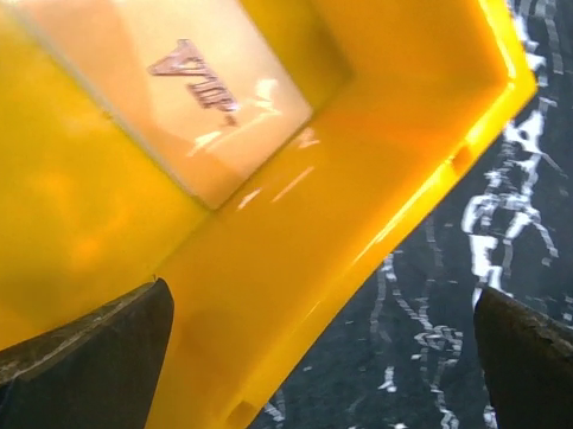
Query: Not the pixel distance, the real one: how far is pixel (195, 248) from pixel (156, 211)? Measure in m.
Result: The distance is about 0.018 m.
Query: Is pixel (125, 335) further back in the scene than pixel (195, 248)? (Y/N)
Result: N.
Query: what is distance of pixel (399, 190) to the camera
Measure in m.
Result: It's 0.133 m away.
